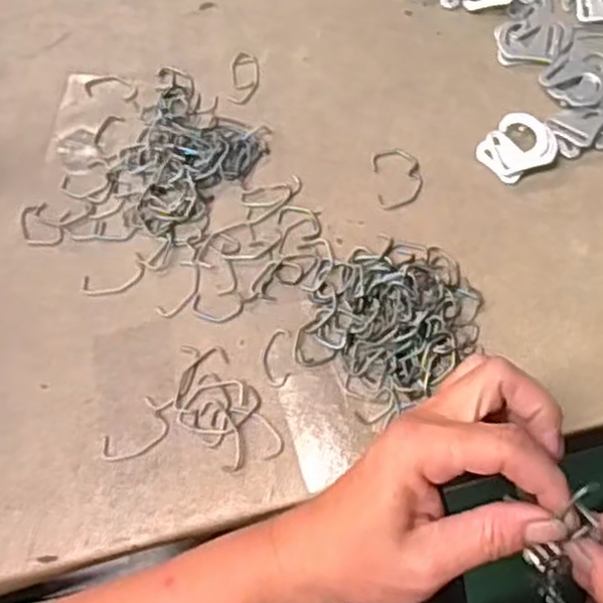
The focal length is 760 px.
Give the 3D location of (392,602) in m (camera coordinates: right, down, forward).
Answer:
(0.038, 0.117, 0.326)

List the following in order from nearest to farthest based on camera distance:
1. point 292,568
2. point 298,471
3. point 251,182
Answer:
point 292,568, point 298,471, point 251,182

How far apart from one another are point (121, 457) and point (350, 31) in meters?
0.316

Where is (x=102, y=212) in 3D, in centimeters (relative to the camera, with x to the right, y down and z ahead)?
(-12.9, -6.2, 52.5)

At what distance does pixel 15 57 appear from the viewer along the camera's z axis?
56.9 centimetres

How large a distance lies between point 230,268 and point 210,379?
68mm

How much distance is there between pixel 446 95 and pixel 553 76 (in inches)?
2.95

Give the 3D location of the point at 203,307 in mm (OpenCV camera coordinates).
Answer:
(-58, 0, 491)

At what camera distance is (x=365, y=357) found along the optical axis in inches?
18.20

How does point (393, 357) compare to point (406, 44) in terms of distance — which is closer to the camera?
point (393, 357)

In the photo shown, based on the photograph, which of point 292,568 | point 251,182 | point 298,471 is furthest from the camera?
point 251,182

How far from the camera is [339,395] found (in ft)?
1.518

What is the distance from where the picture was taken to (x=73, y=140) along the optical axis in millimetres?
538

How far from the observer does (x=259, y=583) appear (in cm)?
34.1

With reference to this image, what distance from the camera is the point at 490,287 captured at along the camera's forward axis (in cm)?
46.6

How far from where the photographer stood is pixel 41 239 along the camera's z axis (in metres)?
0.528

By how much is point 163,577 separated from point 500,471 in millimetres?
151

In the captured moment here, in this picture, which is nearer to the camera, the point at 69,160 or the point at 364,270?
the point at 364,270

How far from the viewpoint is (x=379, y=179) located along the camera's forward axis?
0.497 metres

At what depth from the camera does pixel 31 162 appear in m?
0.538

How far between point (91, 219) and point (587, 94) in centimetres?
34.0

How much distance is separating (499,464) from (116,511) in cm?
24.4
